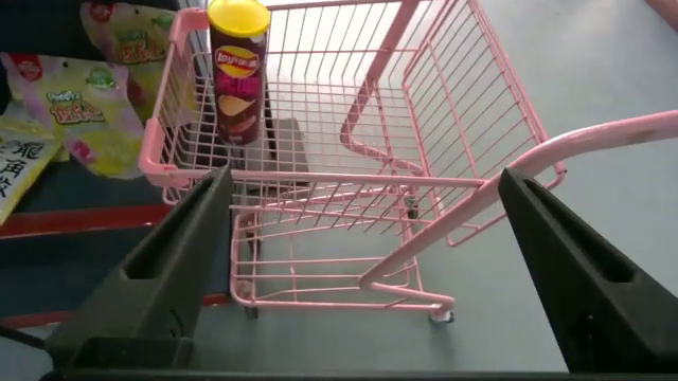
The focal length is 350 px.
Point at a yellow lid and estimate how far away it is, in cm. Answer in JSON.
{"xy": [238, 17], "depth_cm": 38.8}
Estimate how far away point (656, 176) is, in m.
1.415
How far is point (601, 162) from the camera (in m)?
1.422
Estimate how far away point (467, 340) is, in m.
1.012
